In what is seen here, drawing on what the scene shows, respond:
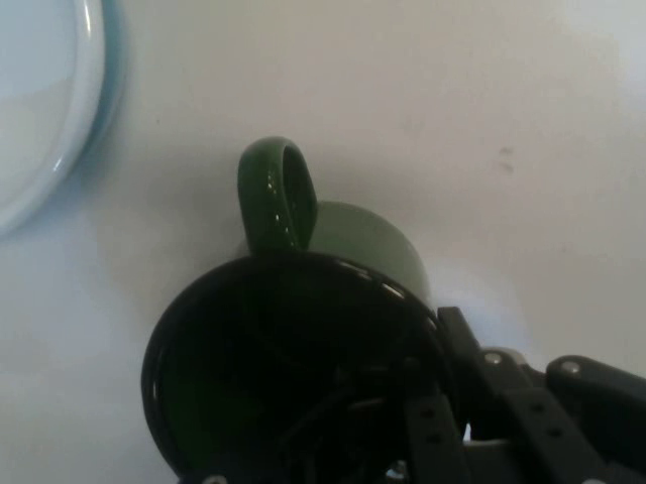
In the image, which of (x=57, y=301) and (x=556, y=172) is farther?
(x=57, y=301)

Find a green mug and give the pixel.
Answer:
(362, 242)

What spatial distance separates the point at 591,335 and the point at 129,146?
0.661ft

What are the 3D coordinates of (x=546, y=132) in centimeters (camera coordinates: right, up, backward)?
(8.3, 4.1, -23.0)

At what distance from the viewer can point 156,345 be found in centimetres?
16.7

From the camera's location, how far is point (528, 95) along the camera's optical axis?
0.747 ft

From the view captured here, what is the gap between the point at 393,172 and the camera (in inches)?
9.45

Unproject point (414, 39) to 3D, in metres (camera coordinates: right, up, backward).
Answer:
(0.034, 0.075, -0.228)

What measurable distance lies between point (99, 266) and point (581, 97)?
0.206m

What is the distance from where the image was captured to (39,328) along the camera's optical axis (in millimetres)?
275

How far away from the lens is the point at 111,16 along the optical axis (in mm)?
241

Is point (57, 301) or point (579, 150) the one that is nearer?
point (579, 150)

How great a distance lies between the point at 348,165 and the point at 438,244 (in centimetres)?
4.8

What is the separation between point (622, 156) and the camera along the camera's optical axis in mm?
229

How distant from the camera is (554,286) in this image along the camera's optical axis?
0.243m

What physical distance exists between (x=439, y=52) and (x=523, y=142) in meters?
0.046

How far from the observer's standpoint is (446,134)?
23.4cm
